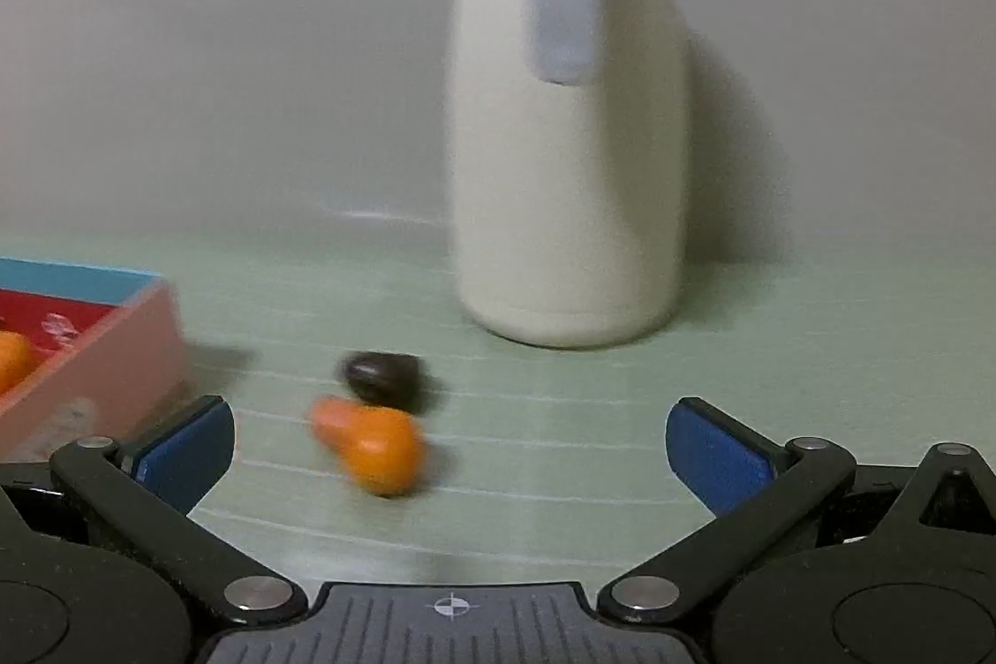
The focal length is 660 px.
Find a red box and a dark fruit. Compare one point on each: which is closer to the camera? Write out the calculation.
Red box: pixel (101, 367), depth ≈ 24.6 cm
Dark fruit: pixel (385, 373), depth ≈ 28.0 cm
Comparison: 24.6 < 28.0
Closer: red box
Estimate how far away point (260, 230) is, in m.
0.540
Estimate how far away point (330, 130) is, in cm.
49.8
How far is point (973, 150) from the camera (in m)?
0.382
